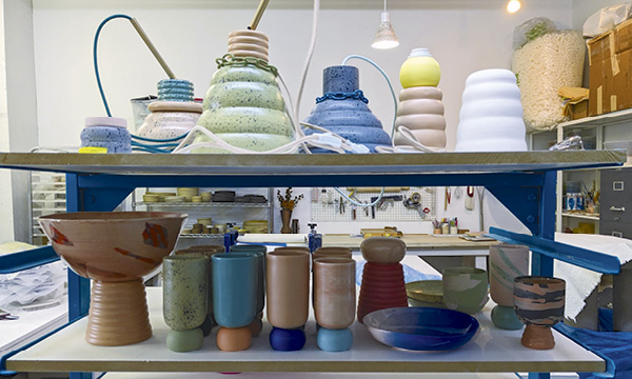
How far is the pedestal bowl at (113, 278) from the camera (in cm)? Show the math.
Endpoints: (38, 220), (186, 220)
Actual span ~ 26.4 cm
Apparent span = 186 - 38 = 148 px
Focal length ~ 430 px
Distance = focal length * actual span / apparent span = 430 * 26.4 / 148 = 76.7 cm
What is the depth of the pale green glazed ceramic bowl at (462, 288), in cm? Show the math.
Endpoints: (465, 267), (465, 313)
Actual span ~ 9.9 cm
Apparent span = 313 - 267 = 46 px
Distance = focal length * actual span / apparent span = 430 * 9.9 / 46 = 92.5 cm
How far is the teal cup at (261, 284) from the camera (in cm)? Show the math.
Endpoints: (259, 245), (258, 314)
Actual span ~ 13.5 cm
Apparent span = sqrt((259 - 258)**2 + (314 - 245)**2) = 69 px
Distance = focal length * actual span / apparent span = 430 * 13.5 / 69 = 84.1 cm
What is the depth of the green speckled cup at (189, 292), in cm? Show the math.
Endpoints: (185, 254), (185, 330)
Actual span ~ 13.6 cm
Apparent span = 330 - 254 = 76 px
Distance = focal length * actual span / apparent span = 430 * 13.6 / 76 = 76.9 cm
